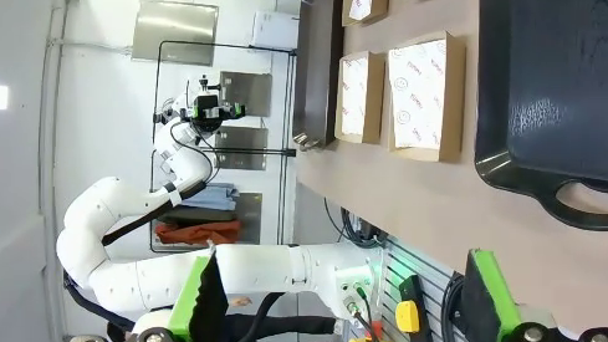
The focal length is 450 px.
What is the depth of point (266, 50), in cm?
428.5
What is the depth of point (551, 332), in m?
0.089
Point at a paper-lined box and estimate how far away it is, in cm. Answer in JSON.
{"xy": [361, 82], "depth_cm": 72.2}
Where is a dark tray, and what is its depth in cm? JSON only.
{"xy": [325, 64], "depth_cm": 94.8}
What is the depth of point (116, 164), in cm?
382.8
